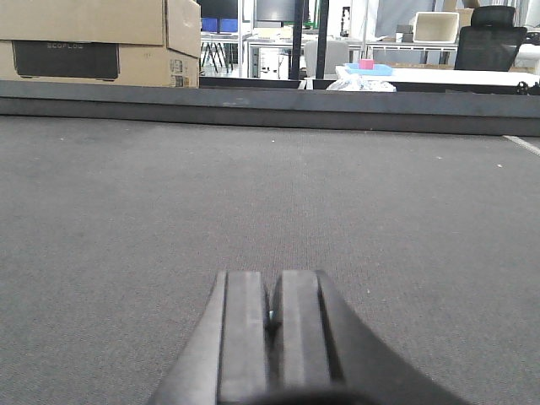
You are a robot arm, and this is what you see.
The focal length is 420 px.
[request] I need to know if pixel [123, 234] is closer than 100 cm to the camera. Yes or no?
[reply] Yes.
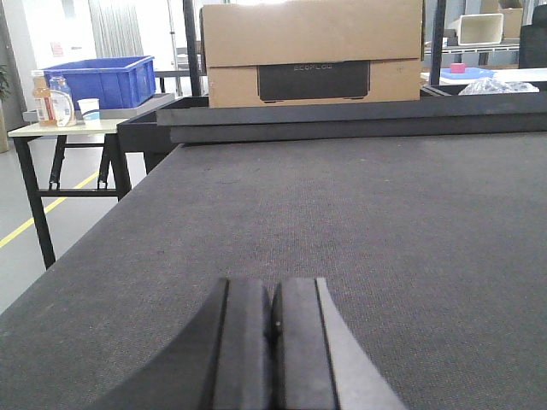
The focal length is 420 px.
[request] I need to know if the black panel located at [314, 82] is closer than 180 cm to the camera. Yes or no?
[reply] Yes.
